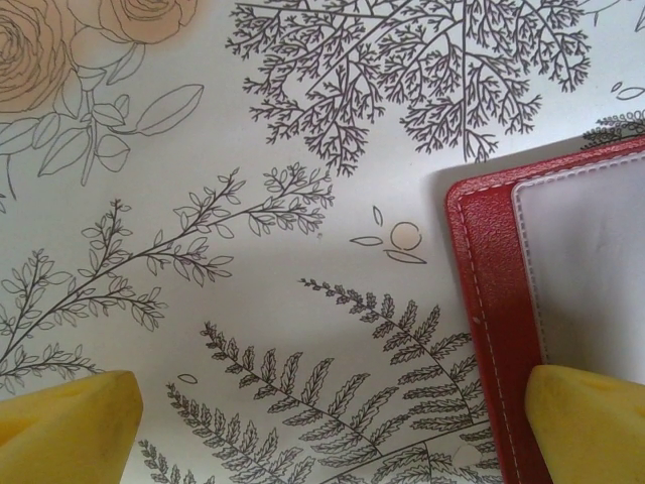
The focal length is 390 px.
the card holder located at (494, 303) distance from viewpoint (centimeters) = 9.3
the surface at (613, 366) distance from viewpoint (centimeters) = 9.1
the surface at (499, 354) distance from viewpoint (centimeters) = 9.3
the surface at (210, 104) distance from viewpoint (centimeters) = 9.9
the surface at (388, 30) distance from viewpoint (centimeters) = 9.5
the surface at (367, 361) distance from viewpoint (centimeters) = 10.0
